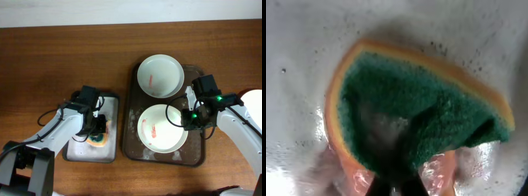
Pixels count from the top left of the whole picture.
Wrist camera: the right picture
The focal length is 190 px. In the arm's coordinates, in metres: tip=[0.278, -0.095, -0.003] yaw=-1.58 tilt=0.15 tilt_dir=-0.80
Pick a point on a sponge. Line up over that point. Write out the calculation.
Sponge: pixel (416, 117)
Going straight down, the gripper lands at: (398, 172)
Gap right in the picture ≈ 0.008 m
Gap up in the picture ≈ 0.031 m
Picture right, in the arm's axes = (cos(yaw), sin(yaw)) = (cos(-1.58), sin(-1.58)) = (-0.009, -1.000)
Picture up, in the arm's axes = (-sin(yaw), cos(yaw)) = (1.000, -0.009)
Move = gap right × picture right + gap up × picture up = 0.008 × (-0.009, -1.000) + 0.031 × (1.000, -0.009) = (0.031, -0.008) m
Target = tip + move = (0.278, -0.095) + (0.031, -0.008) = (0.309, -0.103) m
Length of the move = √(0.031² + (-0.008)²) = 0.032 m
Lined up before moving (within 0.02 m)? 0.032 ≥ 0.02, so no
